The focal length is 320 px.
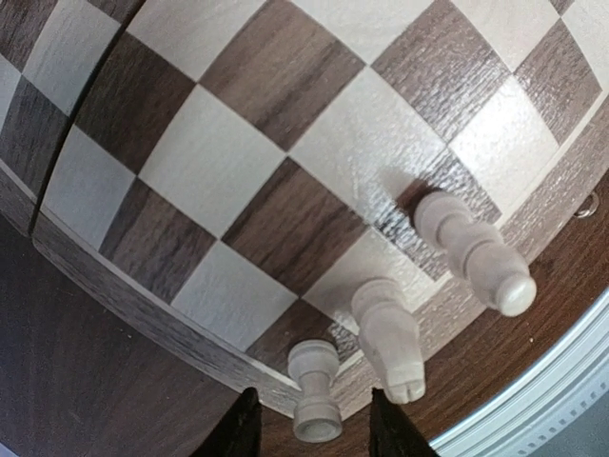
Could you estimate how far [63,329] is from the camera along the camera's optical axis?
5.22 inches

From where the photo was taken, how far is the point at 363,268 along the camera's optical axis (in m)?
0.09

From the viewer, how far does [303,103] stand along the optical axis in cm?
7.4

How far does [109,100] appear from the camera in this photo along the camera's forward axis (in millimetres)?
70

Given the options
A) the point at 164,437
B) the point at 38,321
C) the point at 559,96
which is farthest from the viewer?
the point at 164,437

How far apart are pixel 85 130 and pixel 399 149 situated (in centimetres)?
8.8

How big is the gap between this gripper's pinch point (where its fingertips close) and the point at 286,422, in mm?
83

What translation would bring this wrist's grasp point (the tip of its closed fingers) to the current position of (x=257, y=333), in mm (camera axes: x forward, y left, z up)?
(8, 19, 22)

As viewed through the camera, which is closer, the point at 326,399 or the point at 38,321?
the point at 326,399

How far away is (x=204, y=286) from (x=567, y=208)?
0.407 feet

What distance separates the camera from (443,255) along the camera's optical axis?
0.302ft

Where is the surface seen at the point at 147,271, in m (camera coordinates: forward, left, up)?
(0.091, 0.052, -0.011)

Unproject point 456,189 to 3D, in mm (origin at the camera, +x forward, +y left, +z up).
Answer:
(84, -41, 14)

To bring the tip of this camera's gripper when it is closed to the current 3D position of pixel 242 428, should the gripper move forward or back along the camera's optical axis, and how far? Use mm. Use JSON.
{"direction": "back", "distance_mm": 24}

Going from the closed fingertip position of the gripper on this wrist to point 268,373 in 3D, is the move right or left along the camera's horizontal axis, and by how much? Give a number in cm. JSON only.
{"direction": "left", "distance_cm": 1.7}

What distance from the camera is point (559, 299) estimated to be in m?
0.13

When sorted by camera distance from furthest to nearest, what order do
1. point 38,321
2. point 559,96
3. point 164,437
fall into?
point 164,437 > point 38,321 > point 559,96

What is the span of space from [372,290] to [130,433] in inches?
7.99

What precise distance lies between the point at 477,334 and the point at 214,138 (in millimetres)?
141

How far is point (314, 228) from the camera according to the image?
8.7cm

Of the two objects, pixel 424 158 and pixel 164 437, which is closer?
pixel 424 158

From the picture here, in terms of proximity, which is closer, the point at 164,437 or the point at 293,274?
the point at 293,274

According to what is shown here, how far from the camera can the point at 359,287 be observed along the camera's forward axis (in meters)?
0.10

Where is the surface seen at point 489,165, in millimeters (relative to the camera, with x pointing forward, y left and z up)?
(81, -51, 21)

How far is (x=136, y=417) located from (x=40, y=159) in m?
0.17

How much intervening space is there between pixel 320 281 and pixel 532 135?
79 millimetres

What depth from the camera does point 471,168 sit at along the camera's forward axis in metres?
0.08
